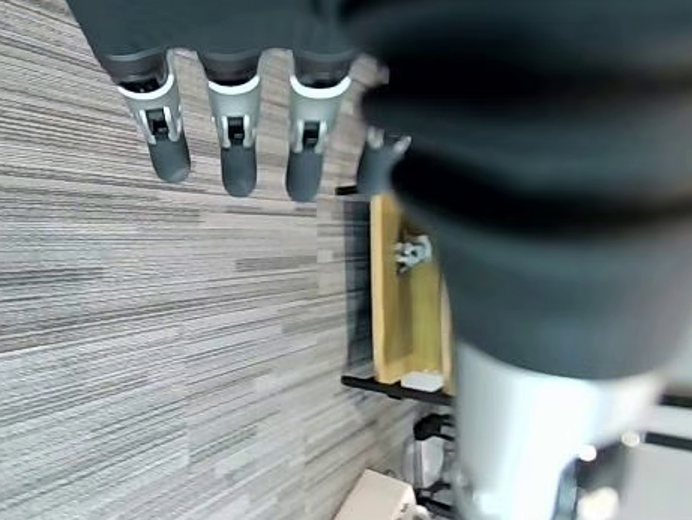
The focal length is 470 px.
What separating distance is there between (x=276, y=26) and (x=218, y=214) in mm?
833

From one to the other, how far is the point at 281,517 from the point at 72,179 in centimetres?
84.5

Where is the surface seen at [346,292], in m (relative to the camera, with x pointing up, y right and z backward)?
(-0.089, -0.003, -1.267)

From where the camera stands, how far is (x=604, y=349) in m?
0.075

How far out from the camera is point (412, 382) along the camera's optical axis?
1.445 metres

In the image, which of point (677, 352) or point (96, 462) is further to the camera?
point (96, 462)

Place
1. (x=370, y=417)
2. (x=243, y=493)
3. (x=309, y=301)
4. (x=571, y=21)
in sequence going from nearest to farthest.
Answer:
(x=571, y=21)
(x=243, y=493)
(x=309, y=301)
(x=370, y=417)

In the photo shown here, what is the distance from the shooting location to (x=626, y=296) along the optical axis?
2.67 inches

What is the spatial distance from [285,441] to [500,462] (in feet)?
3.397

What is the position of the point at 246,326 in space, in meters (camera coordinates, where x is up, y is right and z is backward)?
(-0.139, -0.207, -0.944)

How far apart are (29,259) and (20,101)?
0.680 feet

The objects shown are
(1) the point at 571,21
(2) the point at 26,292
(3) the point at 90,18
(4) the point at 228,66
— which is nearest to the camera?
(1) the point at 571,21

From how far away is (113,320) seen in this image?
696mm

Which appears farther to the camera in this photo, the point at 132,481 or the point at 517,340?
the point at 132,481

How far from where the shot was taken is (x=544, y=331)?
75 mm

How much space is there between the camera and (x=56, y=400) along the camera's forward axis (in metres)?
0.623

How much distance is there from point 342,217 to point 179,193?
53.1 cm

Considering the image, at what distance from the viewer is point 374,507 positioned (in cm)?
123.2

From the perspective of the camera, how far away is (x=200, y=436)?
33.25 inches

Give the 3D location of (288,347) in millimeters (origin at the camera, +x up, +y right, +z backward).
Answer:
(-204, -134, -1060)

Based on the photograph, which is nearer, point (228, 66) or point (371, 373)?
point (228, 66)

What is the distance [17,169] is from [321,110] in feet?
2.031

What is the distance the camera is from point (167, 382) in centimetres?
78.3
